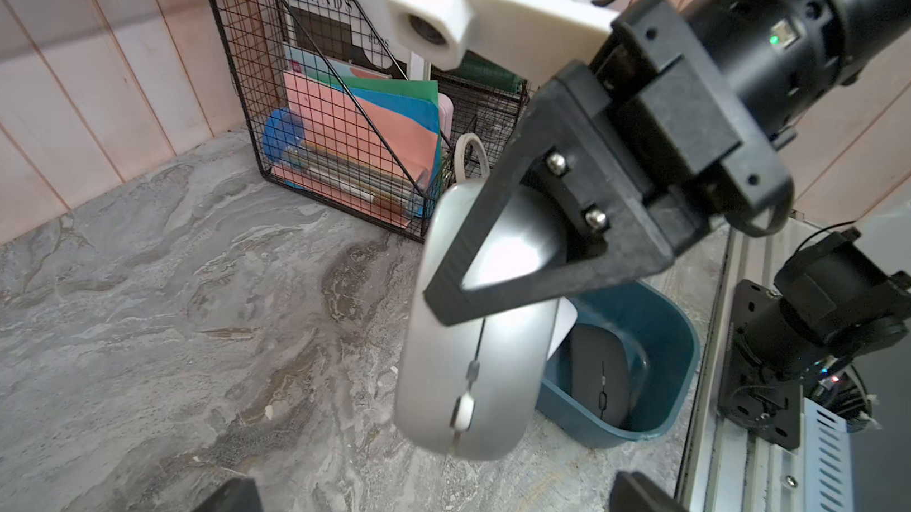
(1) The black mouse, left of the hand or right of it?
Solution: In this image, the black mouse sits on the gripper's right.
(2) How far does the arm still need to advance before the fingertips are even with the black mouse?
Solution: To be level with the black mouse, the gripper must still advance 225mm.
